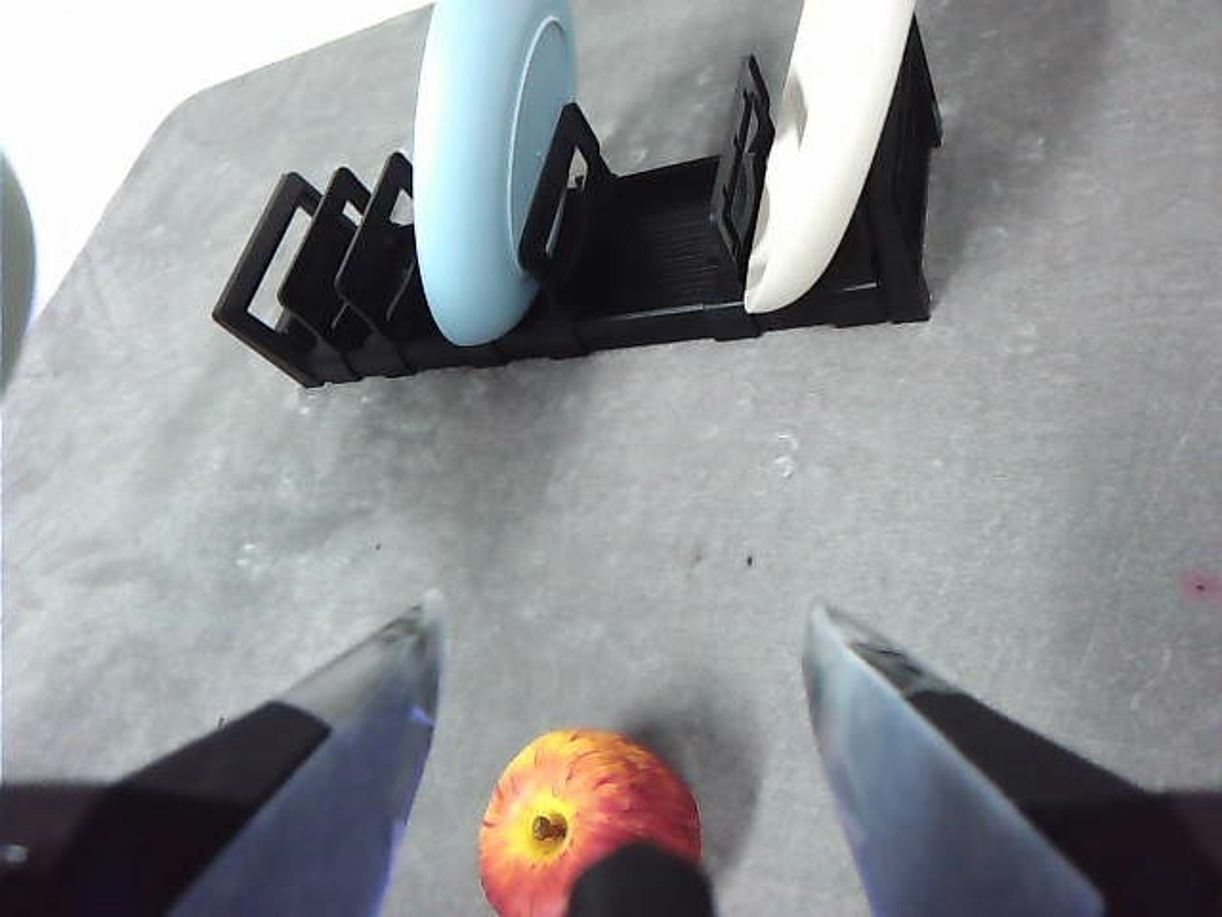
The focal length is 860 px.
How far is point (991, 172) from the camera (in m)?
0.402
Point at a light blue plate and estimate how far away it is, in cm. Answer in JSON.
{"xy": [499, 71], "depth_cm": 34.2}
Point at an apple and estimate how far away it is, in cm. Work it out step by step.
Pixel: (583, 793)
Opposite edges: (480, 854), (677, 776)
Span in the image = √((677 - 480)² + (854 - 776)²) = 212 px
Physical span ≈ 7.1 cm
Depth = focal length · physical span / span in the image = 860 · 7.1 / 212 = 28.8 cm
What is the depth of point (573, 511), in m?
0.421
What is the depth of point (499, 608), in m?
0.413
